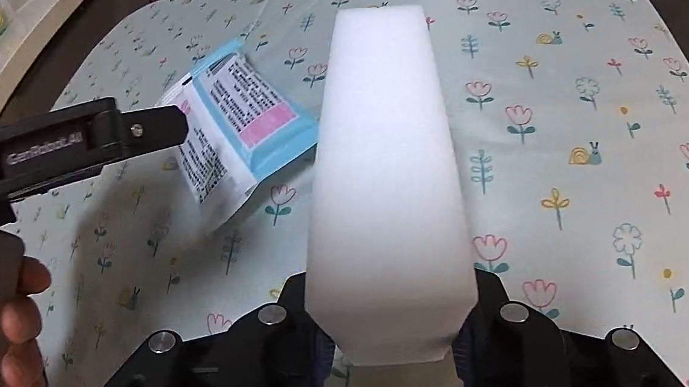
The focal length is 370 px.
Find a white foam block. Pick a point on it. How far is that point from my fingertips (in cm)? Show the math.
Where the fingertips would meet: pixel (397, 255), depth ≈ 12.9 cm
White foam block: pixel (389, 289), depth ≈ 6.1 cm
Forward = object depth - fingertip depth = 6.1 - 12.9 = -6.8 cm
Right of the fingertips ≈ -0.2 cm
Down from the fingertips ≈ -1.3 cm
Total distance = √(forward² + right² + down²) = √((-6.8)² + (-0.2)² + (-1.3)²) = 6.9 cm
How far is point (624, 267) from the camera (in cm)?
14.0
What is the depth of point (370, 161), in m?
0.074
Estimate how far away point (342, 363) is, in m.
0.137
